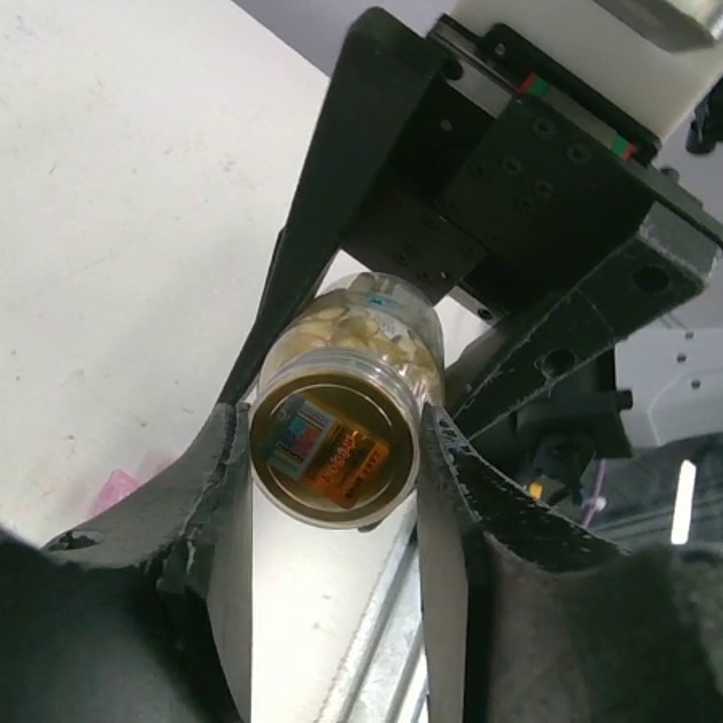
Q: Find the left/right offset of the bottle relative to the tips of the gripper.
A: 0.1 cm right
